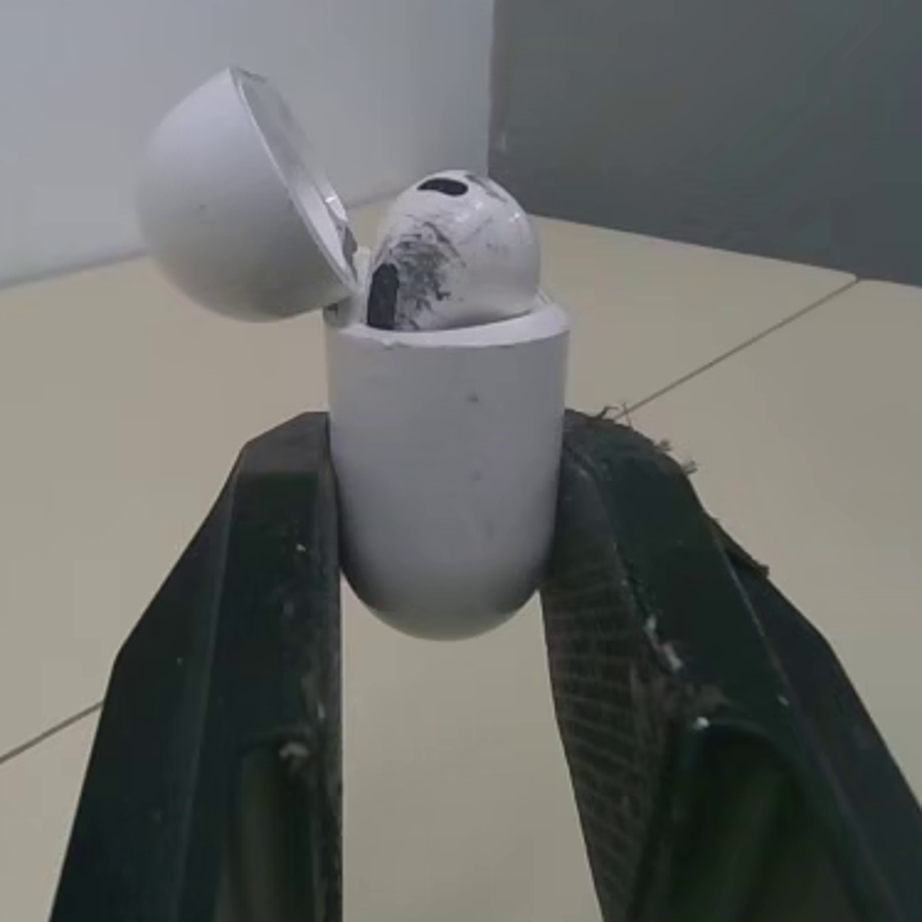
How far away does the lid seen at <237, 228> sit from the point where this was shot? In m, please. The depth is 0.074 metres.
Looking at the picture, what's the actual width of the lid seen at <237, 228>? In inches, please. It's about 0.6 inches across.
